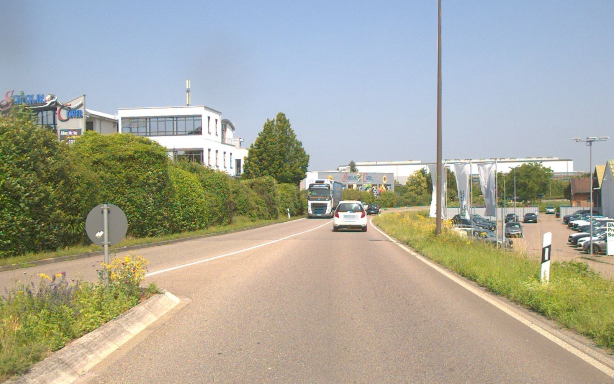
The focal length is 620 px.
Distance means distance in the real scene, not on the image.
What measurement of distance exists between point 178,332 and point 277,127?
61980 mm

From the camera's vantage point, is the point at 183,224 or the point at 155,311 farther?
the point at 183,224

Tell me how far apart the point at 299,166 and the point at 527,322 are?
61125 millimetres

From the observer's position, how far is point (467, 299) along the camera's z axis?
31.0 feet

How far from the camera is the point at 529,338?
6778 mm

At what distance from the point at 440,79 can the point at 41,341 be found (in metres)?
15.1

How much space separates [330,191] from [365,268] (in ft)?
169

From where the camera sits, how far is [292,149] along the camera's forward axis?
7115 cm

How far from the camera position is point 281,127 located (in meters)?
67.9

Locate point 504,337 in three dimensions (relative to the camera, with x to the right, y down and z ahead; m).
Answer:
(2.19, 1.54, 6.81)

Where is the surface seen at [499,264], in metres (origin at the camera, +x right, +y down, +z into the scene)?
(3.99, 1.42, 12.73)

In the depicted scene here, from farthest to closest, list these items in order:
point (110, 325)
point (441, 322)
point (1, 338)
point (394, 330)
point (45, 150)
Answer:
point (45, 150) > point (441, 322) > point (394, 330) > point (110, 325) > point (1, 338)

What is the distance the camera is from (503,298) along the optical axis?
9.60 m

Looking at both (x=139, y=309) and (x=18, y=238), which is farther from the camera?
(x=18, y=238)

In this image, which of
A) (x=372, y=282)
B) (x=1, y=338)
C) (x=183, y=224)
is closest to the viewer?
(x=1, y=338)

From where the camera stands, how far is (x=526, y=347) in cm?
647

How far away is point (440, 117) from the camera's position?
18.7m

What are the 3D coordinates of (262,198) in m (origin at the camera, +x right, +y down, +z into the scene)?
(-3.50, 0.49, 48.29)

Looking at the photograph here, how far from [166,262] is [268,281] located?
5.43 metres

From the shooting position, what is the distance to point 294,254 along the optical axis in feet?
58.3

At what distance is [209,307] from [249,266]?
5.68 m

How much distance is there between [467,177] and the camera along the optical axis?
135 ft

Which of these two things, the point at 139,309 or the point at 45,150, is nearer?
the point at 139,309
